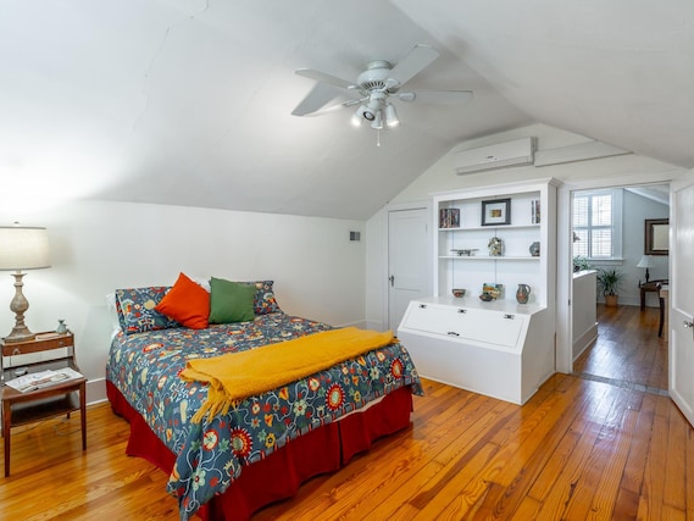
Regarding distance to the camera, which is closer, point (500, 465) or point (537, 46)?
point (537, 46)

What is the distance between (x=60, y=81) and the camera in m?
2.01

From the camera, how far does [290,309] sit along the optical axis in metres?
4.53

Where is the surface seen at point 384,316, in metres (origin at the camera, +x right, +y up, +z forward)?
(0.54, -0.81, 5.34)

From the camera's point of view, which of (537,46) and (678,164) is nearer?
(537,46)

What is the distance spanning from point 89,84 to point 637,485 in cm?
382

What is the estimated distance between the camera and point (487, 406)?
302cm

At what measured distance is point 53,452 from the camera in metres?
2.28

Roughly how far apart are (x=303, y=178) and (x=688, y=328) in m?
3.37

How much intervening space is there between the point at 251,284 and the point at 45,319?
1653 millimetres

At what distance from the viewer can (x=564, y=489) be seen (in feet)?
6.61

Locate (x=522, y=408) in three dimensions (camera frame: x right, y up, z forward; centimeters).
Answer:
(140, -118, 300)

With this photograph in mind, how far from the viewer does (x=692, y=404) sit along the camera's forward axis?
2.64 meters

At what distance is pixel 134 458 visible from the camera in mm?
2226

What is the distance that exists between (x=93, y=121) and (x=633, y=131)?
3.51m

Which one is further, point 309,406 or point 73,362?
point 73,362

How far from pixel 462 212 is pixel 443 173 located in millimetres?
605

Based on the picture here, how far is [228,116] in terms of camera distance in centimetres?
273

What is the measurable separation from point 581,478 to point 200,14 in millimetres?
3270

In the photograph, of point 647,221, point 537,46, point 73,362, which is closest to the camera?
point 537,46

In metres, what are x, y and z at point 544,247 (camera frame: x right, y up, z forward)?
(1.83, 0.13, 3.50)

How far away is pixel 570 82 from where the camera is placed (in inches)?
78.4

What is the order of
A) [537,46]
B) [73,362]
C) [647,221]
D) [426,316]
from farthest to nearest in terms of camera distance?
[647,221] > [426,316] > [73,362] > [537,46]
